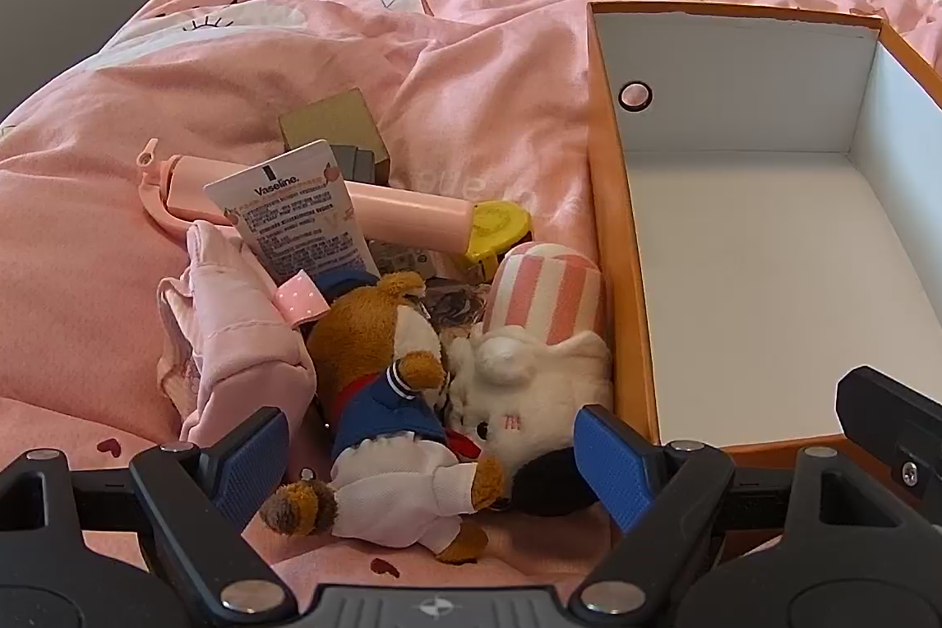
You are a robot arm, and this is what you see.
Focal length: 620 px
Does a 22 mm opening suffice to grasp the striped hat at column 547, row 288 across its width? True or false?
false
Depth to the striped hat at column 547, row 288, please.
257 mm
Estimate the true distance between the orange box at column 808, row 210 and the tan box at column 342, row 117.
318 mm
